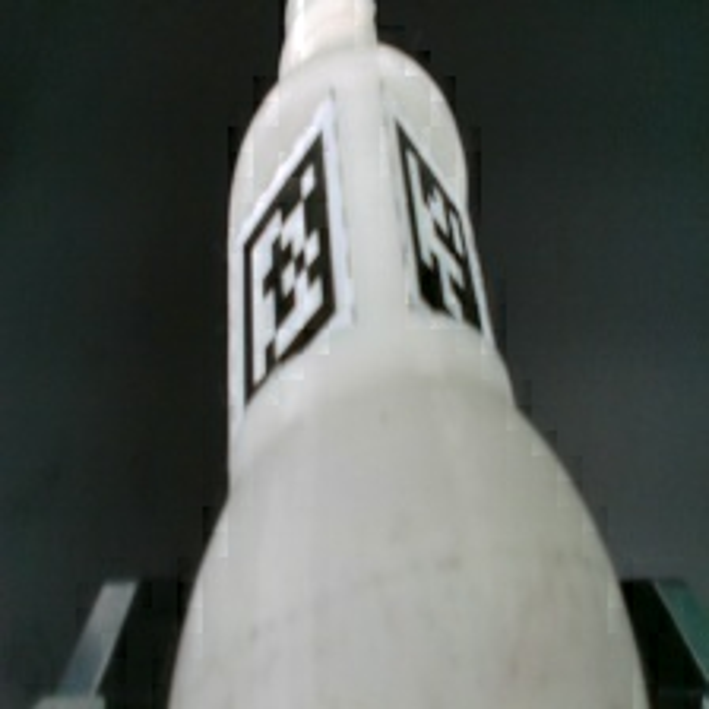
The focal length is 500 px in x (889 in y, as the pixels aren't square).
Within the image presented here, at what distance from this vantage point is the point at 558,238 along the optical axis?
0.711 ft

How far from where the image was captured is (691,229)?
22.6 cm

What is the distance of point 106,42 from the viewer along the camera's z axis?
8.39 inches

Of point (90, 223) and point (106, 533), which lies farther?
point (90, 223)

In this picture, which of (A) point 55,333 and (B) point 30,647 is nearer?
(B) point 30,647

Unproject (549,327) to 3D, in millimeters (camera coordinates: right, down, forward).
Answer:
(78, -5, 207)

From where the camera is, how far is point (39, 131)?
201mm

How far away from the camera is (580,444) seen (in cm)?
19.8

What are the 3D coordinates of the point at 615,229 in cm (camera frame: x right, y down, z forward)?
(11.3, -3.0, 22.1)

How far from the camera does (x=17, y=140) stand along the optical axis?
200mm

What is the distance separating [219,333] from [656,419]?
0.176 metres

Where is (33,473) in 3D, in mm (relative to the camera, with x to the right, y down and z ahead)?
(-113, 24, 174)

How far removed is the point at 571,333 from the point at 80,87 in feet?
0.692

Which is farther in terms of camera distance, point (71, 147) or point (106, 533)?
point (71, 147)

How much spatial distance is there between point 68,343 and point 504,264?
0.563 feet

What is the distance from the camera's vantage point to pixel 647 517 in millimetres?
195

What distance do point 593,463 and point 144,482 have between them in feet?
0.554

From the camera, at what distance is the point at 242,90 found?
0.215 meters

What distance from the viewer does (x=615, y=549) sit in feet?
0.625

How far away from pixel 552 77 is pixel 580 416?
93mm

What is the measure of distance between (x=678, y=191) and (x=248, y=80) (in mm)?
196
